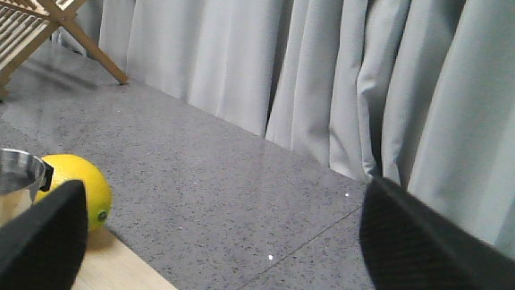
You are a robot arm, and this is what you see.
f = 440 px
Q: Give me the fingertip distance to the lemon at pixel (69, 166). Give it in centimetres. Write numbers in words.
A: Twenty-eight centimetres.
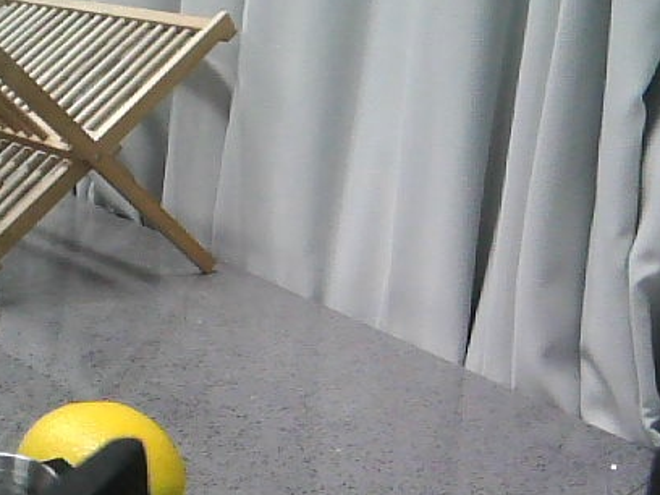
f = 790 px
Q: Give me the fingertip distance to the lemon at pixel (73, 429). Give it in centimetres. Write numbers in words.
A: Twenty-nine centimetres.
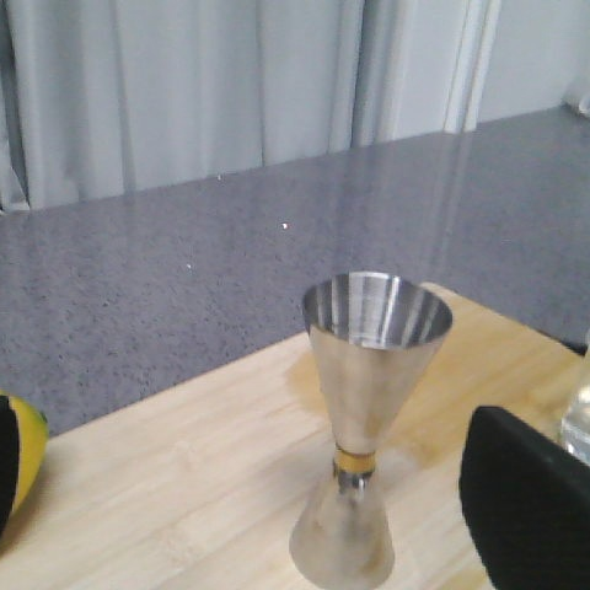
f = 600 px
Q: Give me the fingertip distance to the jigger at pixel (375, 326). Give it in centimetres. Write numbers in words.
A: Ten centimetres.
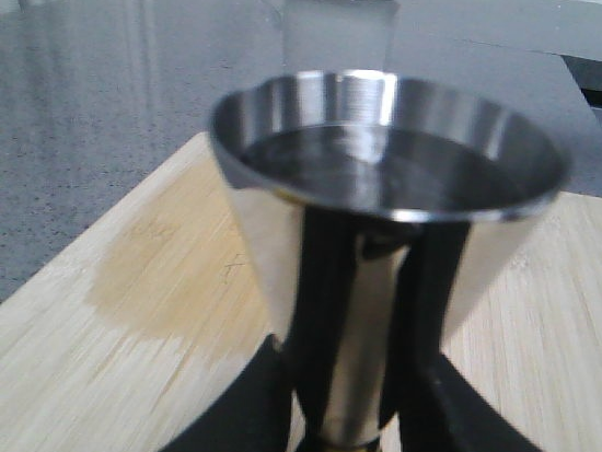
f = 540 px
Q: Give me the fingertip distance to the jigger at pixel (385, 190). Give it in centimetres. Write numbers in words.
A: Four centimetres.
